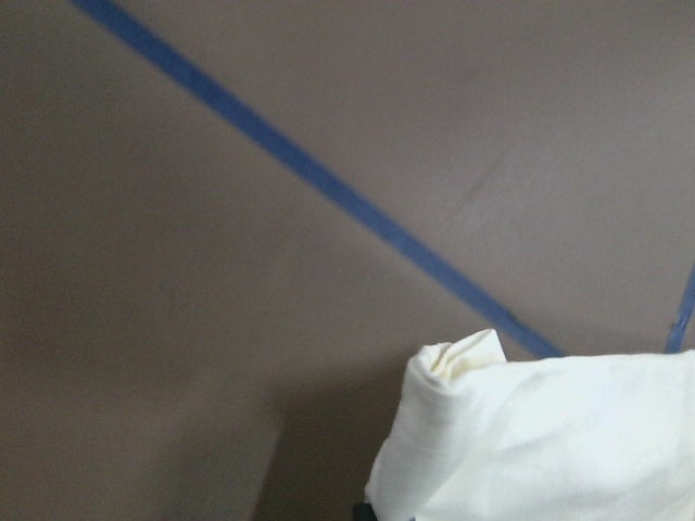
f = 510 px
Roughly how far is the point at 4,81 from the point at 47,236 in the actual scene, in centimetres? It's about 5.5 cm.
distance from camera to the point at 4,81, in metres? About 0.173 m from the camera.
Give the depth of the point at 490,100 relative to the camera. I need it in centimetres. About 24.5 cm from the camera.
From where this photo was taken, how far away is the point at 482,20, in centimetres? Its depth is about 24.8 cm.
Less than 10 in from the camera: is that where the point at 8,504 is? Yes.
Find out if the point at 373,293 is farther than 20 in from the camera No.
